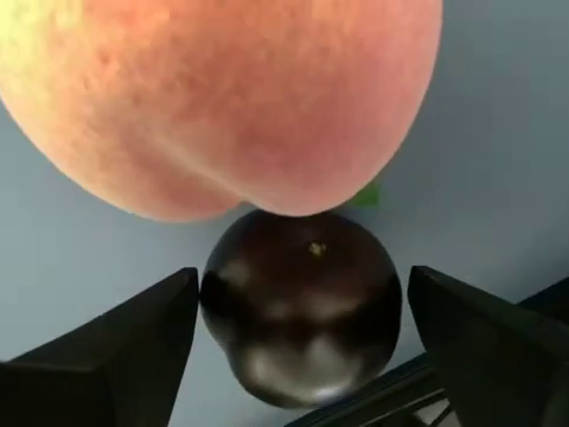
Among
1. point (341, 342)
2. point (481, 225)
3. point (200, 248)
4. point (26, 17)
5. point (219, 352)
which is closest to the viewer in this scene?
point (26, 17)

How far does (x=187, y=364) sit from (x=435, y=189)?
15.0 centimetres

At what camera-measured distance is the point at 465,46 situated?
0.342 feet

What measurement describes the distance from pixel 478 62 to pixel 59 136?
104 mm

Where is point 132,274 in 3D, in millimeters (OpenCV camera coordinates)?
(-68, 27, 166)

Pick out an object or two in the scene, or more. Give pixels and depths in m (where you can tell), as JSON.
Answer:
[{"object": "pink peach", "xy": [206, 95]}, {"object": "small dark ball", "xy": [300, 301], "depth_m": 0.091}]

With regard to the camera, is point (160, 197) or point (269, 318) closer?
point (160, 197)

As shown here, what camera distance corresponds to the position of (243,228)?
0.348ft

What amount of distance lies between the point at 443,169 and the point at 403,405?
0.105 meters

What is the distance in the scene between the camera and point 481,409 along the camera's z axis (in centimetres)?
7.7

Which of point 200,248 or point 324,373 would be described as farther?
point 200,248

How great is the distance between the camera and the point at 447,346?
8.8 centimetres

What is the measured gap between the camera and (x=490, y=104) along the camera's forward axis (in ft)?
0.366

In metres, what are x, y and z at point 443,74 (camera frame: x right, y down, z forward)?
(0.044, -0.039, 0.108)

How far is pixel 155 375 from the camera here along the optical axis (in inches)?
2.93

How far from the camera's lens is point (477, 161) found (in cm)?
12.1

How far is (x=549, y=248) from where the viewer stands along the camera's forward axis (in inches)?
5.27

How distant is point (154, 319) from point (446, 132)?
0.318ft
